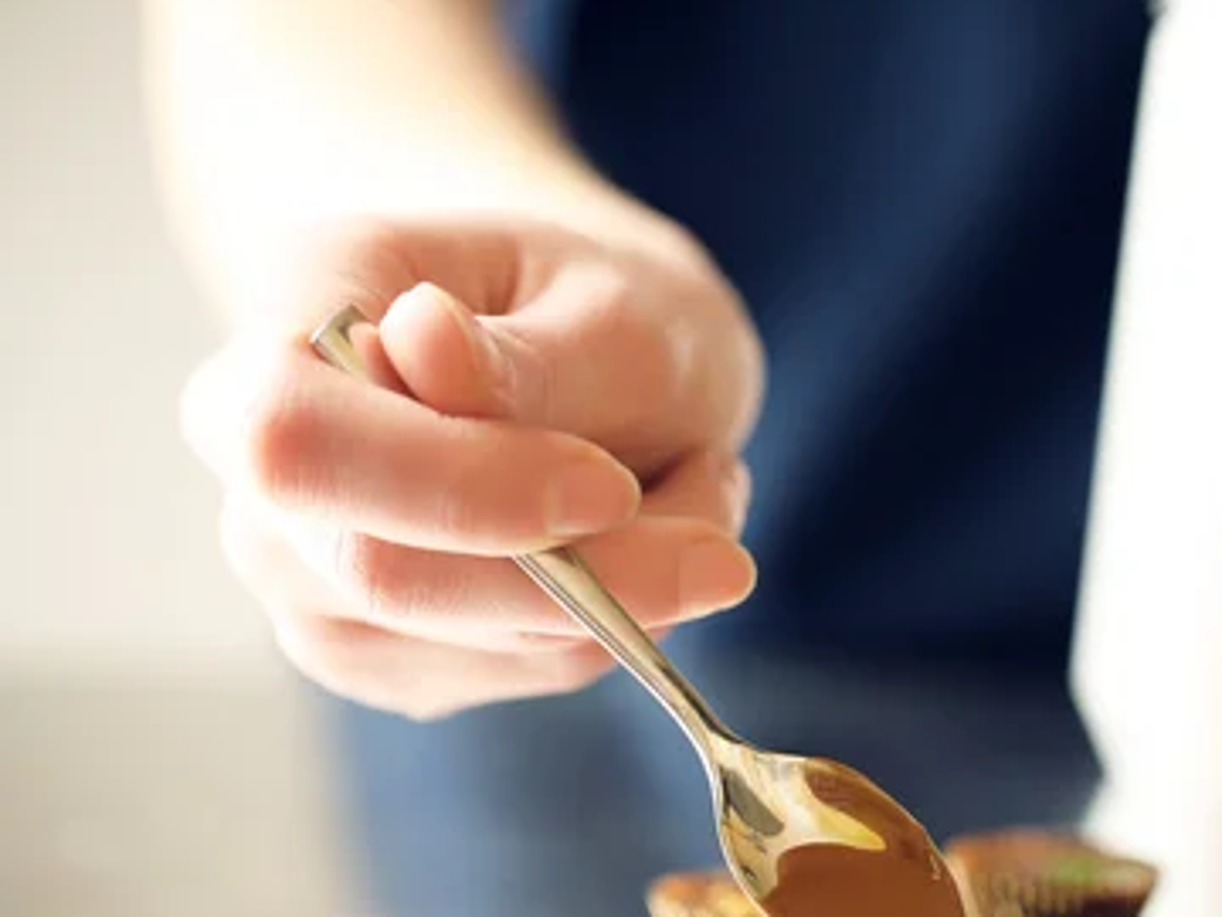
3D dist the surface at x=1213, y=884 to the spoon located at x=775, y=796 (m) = 0.164
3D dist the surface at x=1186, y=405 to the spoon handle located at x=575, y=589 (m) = 0.220
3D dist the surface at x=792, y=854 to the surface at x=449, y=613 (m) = 0.065
